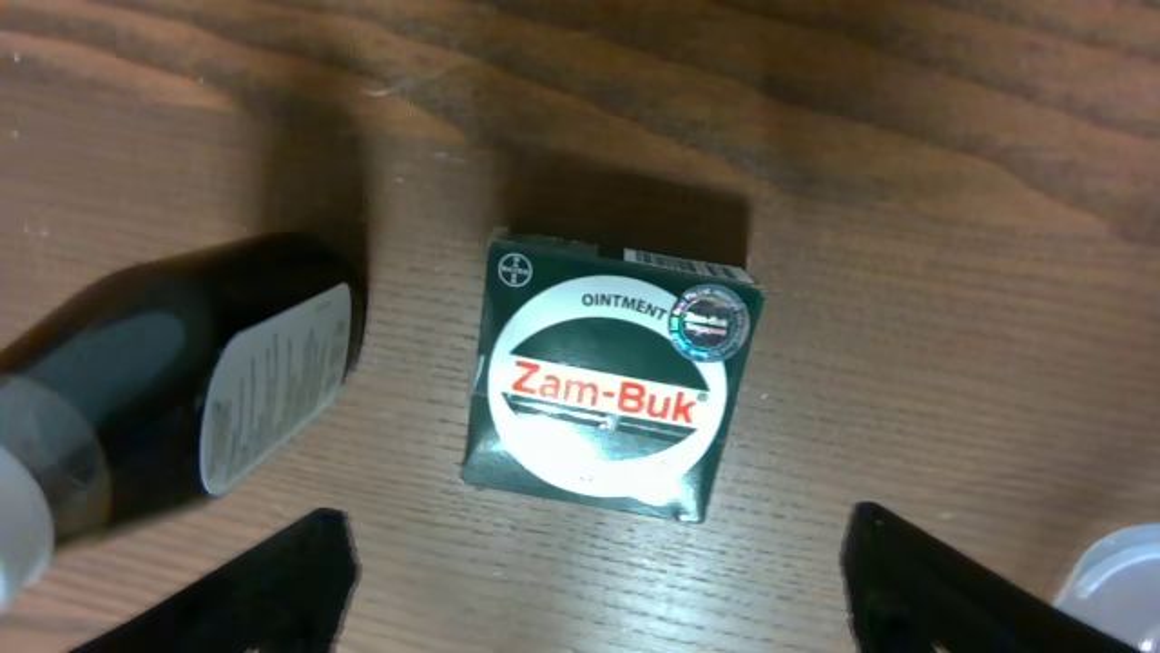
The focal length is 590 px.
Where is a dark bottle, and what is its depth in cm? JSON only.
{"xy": [167, 380], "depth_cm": 9.7}
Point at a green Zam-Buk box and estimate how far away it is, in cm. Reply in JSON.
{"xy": [618, 327], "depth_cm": 13.3}
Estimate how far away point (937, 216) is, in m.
0.14
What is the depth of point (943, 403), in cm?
15.9
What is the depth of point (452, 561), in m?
0.19
